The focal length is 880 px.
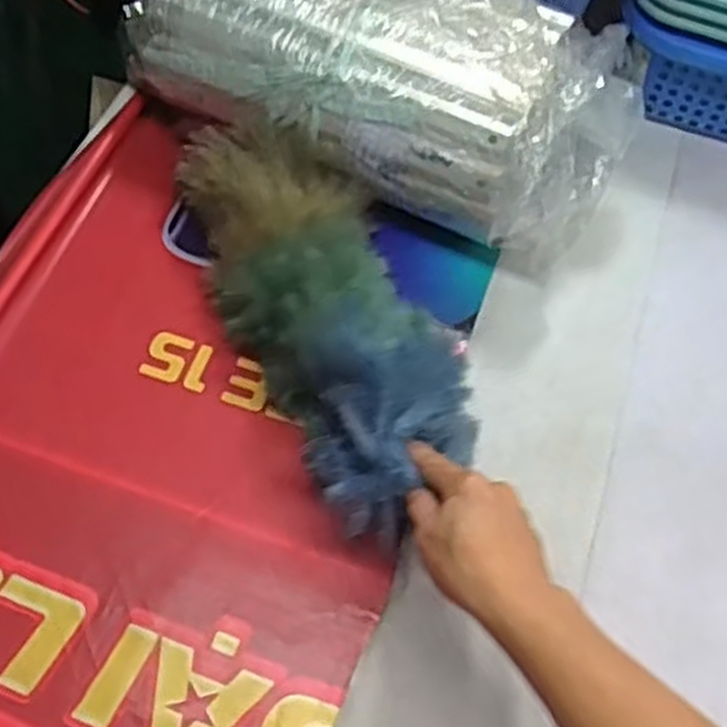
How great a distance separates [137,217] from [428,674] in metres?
0.415

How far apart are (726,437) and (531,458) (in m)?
0.143

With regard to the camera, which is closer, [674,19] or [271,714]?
[271,714]

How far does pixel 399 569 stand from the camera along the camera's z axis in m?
0.582

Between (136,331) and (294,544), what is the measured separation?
20.9cm

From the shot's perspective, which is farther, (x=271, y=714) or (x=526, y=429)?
(x=526, y=429)

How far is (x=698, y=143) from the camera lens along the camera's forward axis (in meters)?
0.782

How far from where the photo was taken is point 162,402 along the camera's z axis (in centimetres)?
64.0

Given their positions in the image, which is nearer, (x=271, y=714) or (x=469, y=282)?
(x=271, y=714)

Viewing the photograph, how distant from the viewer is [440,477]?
0.522 meters

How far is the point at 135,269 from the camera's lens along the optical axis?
69.1 cm

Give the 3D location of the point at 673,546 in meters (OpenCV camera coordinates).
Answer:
(0.207, 0.123, 0.612)

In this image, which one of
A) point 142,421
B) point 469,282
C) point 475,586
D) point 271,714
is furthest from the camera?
point 469,282

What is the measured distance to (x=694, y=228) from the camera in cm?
76.9

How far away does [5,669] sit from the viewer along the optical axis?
53.4 centimetres

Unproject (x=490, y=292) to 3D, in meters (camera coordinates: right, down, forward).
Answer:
(0.099, -0.055, 0.703)

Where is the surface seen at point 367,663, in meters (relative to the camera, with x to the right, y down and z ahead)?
(0.002, 0.187, 0.554)

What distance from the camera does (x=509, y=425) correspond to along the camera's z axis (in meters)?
0.649

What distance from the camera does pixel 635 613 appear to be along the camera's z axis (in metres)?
0.596

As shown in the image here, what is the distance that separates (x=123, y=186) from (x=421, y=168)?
0.816ft

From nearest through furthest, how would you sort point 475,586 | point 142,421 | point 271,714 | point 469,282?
point 475,586, point 271,714, point 142,421, point 469,282

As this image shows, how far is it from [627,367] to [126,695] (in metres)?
0.420

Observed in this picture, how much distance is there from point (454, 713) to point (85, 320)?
1.263 feet
